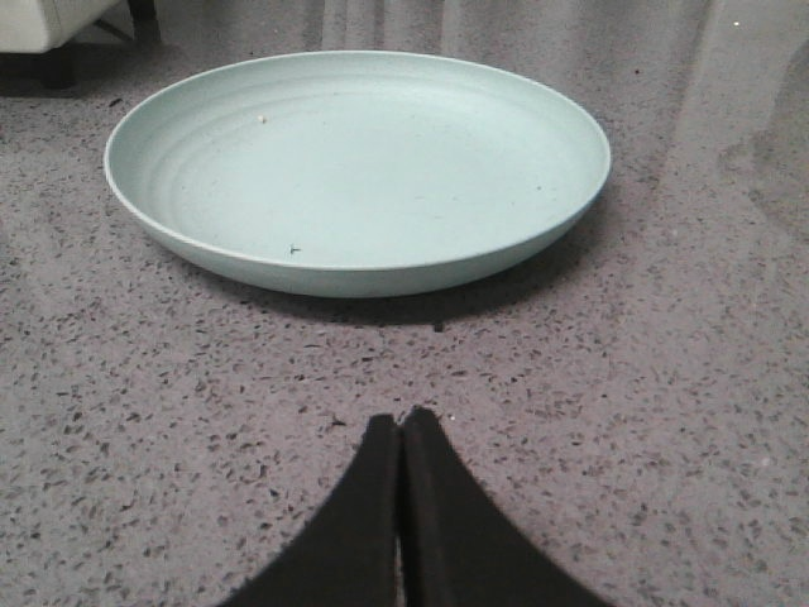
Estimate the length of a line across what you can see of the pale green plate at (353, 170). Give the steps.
Physical span ≈ 18.1 cm
Opposite edges: (105, 174), (608, 174)
Apparent span = 608 - 105 = 503 px
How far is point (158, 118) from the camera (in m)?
0.278
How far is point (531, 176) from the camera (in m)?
0.279
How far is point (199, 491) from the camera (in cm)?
15.3
